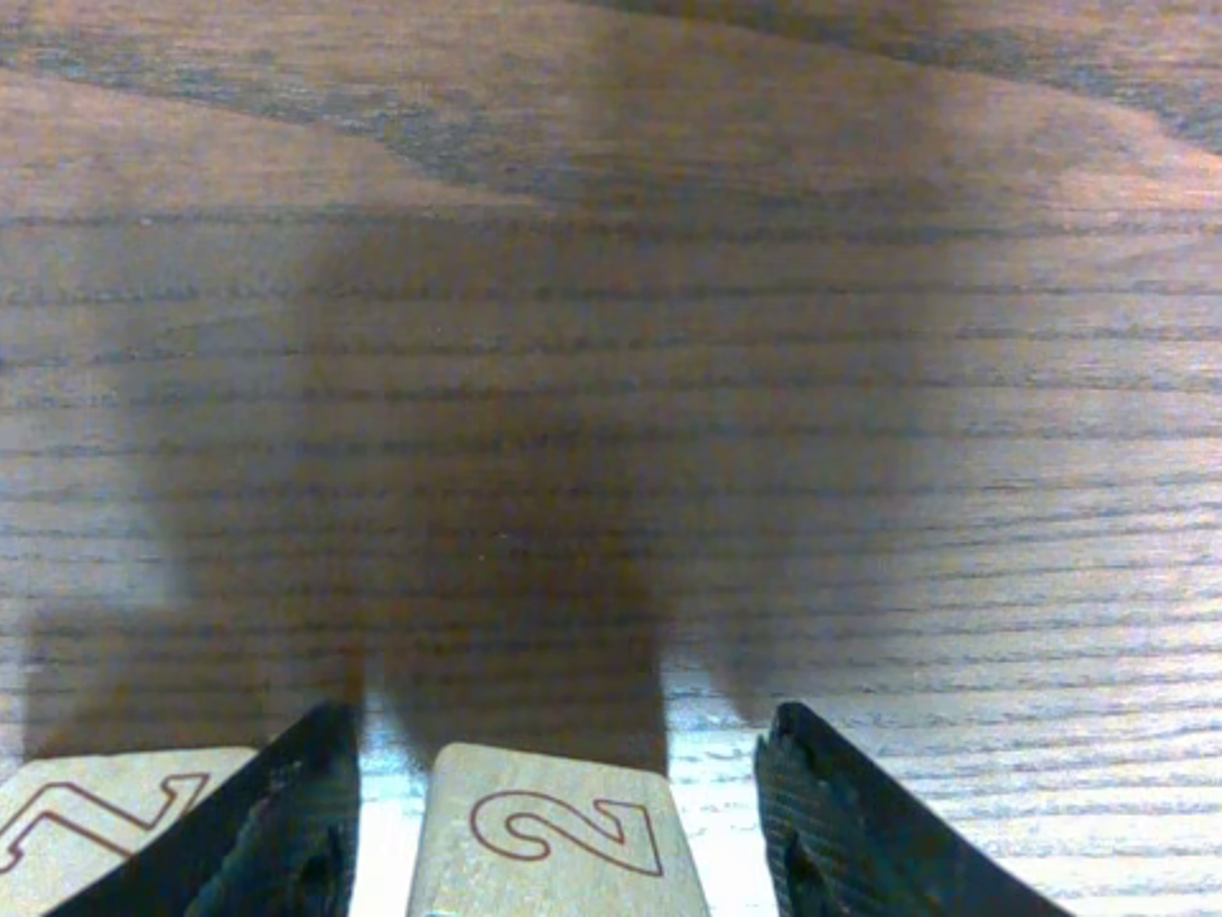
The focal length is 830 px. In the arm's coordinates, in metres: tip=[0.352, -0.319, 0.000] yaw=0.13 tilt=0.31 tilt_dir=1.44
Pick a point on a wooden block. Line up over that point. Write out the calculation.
Wooden block: pixel (556, 839)
Going straight down, the gripper lands at: (546, 752)
Gap right in the picture ≈ 0.000 m
Gap up in the picture ≈ -0.004 m
Picture right, in the arm's axes = (cos(yaw), sin(yaw)) = (cos(0.13), sin(0.13)) = (0.992, 0.130)
Picture up, in the arm's axes = (-sin(yaw), cos(yaw)) = (-0.130, 0.992)
Move = gap right × picture right + gap up × picture up = 0.000 × (0.992, 0.130) + (-0.004) × (-0.130, 0.992) = (0.001, -0.004) m
New position = tip + move = (0.352, -0.319) + (0.001, -0.004) = (0.353, -0.323) m
Length of the move = √(0.001² + (-0.004)²) = 0.004 m
Lined up to begin with (within 0.02 m)? 0.004 < 0.02, so yes
